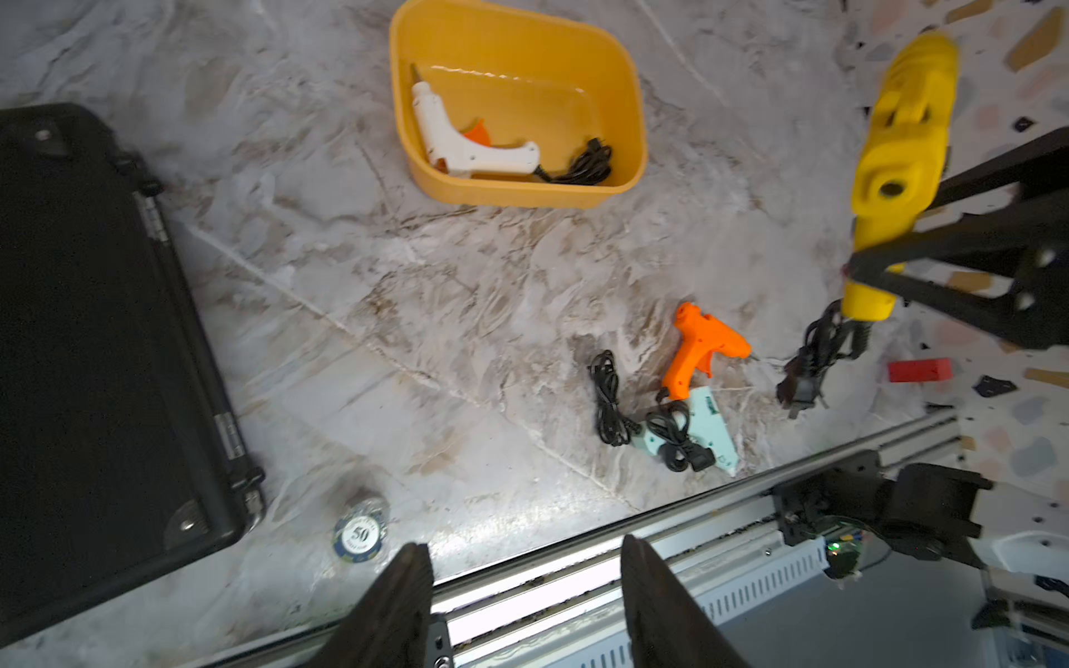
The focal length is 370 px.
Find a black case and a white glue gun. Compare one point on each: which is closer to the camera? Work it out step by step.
Black case: at (131, 479), depth ≈ 23.7 cm
White glue gun: at (458, 156), depth ≈ 36.1 cm
Comparison: 23.7 < 36.1
Closer: black case
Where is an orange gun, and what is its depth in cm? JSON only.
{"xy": [710, 337], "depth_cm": 43.8}
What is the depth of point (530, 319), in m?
0.395
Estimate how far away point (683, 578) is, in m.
0.419
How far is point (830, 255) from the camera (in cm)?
55.2
